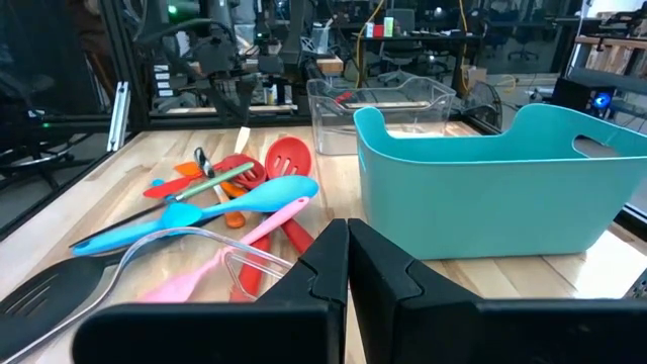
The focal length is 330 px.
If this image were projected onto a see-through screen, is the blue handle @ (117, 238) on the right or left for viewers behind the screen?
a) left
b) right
b
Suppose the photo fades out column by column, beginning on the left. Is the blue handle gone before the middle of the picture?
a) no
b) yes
b
